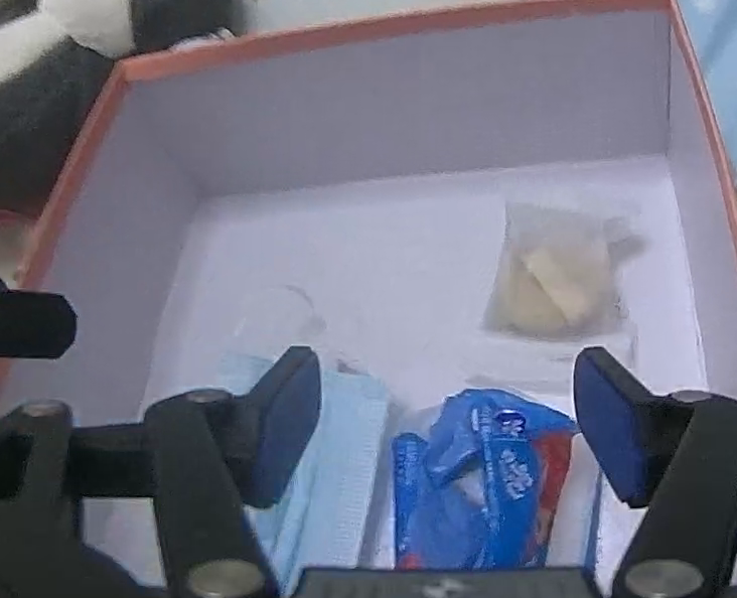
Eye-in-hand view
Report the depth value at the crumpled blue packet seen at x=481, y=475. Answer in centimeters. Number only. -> 27.7
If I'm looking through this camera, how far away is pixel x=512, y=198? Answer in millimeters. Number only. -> 419
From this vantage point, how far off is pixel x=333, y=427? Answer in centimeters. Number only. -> 35.7
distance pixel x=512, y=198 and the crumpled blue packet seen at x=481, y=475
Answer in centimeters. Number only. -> 19.4
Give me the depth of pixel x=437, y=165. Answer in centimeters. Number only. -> 43.8
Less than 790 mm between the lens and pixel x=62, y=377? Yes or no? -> Yes
